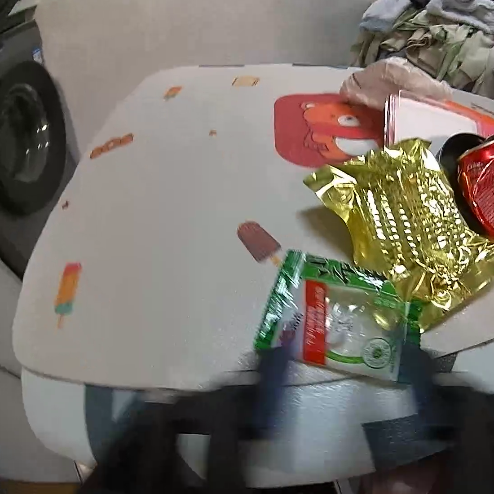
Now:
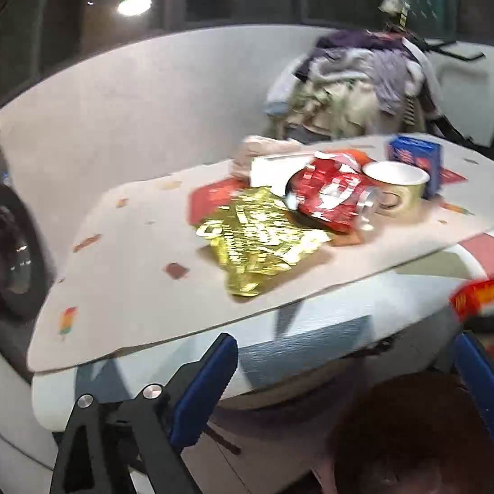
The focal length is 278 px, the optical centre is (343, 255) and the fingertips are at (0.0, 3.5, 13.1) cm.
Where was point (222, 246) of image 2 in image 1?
[359, 228]
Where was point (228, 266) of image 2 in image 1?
[378, 272]
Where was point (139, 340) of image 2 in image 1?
[199, 376]
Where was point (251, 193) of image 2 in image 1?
[405, 151]
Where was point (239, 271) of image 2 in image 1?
[397, 287]
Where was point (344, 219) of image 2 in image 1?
out of view
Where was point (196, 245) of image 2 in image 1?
[298, 202]
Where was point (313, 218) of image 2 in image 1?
[483, 222]
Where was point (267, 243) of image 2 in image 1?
[440, 251]
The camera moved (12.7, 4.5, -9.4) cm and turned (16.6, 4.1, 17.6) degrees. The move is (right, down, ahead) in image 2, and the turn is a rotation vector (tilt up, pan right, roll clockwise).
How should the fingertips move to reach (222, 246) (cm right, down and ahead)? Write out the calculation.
In image 1: (359, 228)
Lens distortion: too large to triangulate
Depth by eye ≈ 26.8 cm
Right of the camera ≈ -12.6 cm
Down from the camera ≈ -0.9 cm
Offset = (right, down, depth) − fingertips = (-12.6, -0.9, 26.8) − (0.0, 3.5, 13.1) = (-12.6, -4.4, 13.7) cm
Would closing now pinch that exact spot? no
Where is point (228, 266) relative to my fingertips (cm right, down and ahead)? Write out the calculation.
In image 1: (378, 272)
Lens distortion: small
Corrected for the turn = (378, 272) rotated by (-16.6, -4.1, -17.6) degrees = (376, 346)
Shift in x = 376 − 228 = 148 px
Pixels from centre = 376 − 343 = 33 px
Depth = (focal length × move right − pixels from centre × move ahead) / shift = (278 × 12.7 − 33 × (-9.4)) / 148 = (3530.6 − (-310.2)) / 148 = 3840.8 / 148 = 26.0 cm
Right of the camera ≈ -11.5 cm
Down from the camera ≈ 1.1 cm
Offset = (right, down, depth) − fingertips = (-11.5, 1.1, 26.0) − (0.0, 3.5, 13.1) = (-11.5, -2.4, 12.9) cm
Would closing now pinch that exact spot? no
